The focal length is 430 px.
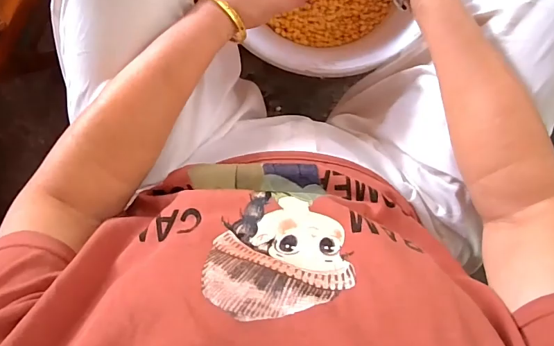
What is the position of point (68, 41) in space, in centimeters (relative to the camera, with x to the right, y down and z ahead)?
(-20.8, -12.9, 37.5)

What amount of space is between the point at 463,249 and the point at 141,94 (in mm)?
357

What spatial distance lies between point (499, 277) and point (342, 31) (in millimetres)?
506

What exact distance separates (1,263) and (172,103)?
195mm

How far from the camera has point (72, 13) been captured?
13.94 inches

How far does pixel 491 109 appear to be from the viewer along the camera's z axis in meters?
0.316

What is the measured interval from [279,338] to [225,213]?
4.56 inches

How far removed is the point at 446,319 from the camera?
0.713ft

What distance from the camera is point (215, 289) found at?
0.758 feet

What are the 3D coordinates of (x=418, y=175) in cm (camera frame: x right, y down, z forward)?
(14.0, 0.4, 40.8)

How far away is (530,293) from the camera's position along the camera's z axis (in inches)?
10.04

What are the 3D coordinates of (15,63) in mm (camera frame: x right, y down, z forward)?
(-444, -180, 609)

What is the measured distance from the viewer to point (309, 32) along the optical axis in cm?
68.4

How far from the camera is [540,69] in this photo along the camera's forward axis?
13.16 inches

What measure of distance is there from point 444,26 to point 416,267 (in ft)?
0.684

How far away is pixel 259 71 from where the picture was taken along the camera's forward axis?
94.4cm

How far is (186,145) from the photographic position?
41.9cm
